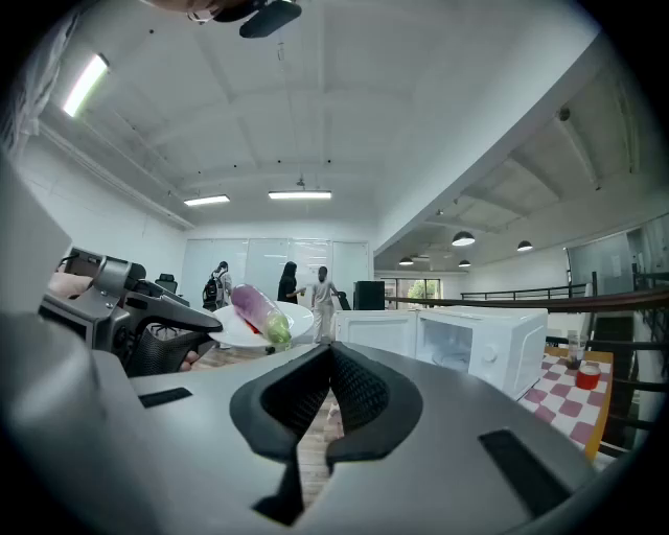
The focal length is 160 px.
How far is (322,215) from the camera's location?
4.223 metres

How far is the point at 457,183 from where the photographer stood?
1.299 m

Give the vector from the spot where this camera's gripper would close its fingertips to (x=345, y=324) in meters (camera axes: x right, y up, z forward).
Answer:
(0.054, -0.189, 0.506)

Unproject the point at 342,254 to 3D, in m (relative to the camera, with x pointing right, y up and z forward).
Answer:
(0.219, 0.253, 4.016)

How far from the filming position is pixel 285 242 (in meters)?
4.034

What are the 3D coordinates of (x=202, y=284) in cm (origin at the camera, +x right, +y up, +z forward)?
(-375.8, -58.5, 374.9)

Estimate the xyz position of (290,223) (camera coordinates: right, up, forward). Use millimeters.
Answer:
(-1194, 1130, 4169)

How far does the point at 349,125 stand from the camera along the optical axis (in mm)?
2210

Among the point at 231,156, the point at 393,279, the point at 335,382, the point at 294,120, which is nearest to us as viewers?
the point at 335,382

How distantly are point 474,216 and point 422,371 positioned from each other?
5.215m

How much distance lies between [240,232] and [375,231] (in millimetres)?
3771

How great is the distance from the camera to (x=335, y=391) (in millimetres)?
94

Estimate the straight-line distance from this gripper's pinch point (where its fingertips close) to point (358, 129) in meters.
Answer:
3.276

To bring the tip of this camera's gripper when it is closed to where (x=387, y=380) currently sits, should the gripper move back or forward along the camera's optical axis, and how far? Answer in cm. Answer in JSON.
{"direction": "back", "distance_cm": 4.6}

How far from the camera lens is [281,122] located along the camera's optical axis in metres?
2.152

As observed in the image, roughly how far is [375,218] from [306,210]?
192.6cm

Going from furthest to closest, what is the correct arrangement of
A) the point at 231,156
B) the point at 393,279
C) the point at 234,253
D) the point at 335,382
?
1. the point at 393,279
2. the point at 234,253
3. the point at 231,156
4. the point at 335,382

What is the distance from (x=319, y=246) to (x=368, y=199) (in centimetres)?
187.8

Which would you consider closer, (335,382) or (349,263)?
(335,382)

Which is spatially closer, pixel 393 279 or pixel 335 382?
pixel 335 382

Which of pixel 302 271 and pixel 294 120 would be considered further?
pixel 302 271

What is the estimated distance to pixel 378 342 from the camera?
0.611 m

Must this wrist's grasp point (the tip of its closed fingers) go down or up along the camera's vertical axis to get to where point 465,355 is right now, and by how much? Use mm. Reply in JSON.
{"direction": "down", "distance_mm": 340}

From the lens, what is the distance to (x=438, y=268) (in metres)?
5.011

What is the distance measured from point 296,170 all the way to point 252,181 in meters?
1.189

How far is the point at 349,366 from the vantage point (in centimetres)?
8.3

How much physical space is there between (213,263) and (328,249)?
3.327 meters
